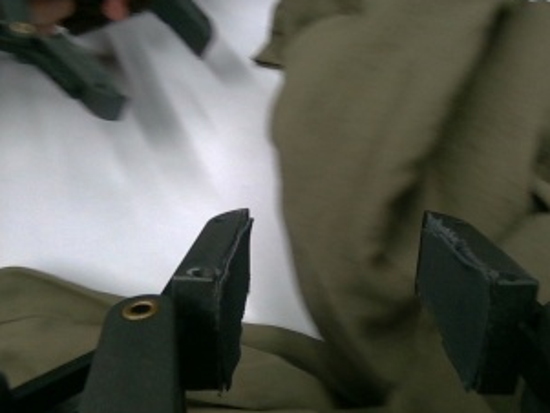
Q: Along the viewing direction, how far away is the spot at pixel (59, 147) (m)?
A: 0.252 meters
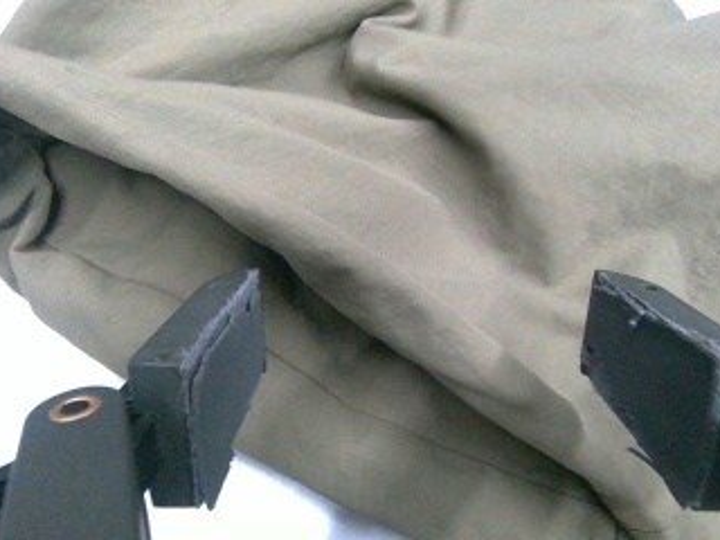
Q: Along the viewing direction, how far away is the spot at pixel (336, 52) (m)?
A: 0.199 meters
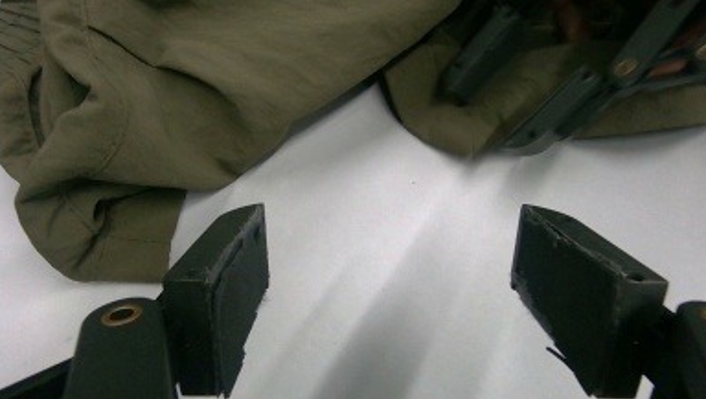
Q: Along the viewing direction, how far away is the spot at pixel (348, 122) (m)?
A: 0.187 meters
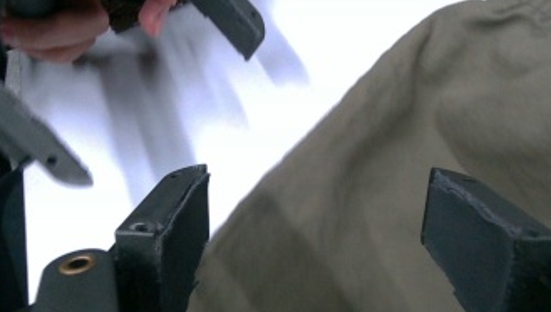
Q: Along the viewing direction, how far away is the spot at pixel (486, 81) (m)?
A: 0.136 meters
